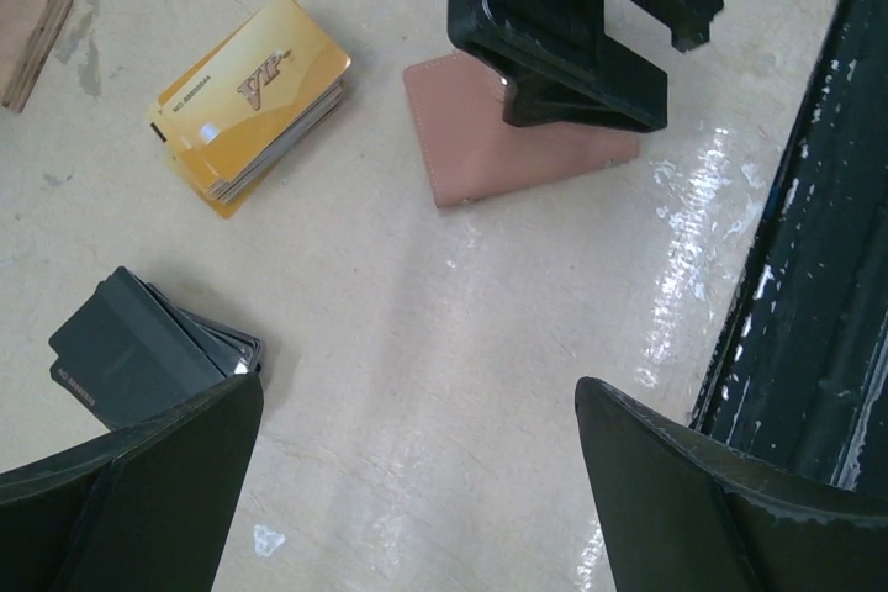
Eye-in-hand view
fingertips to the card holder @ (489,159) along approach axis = 15cm.
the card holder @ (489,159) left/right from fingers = Right 3cm.
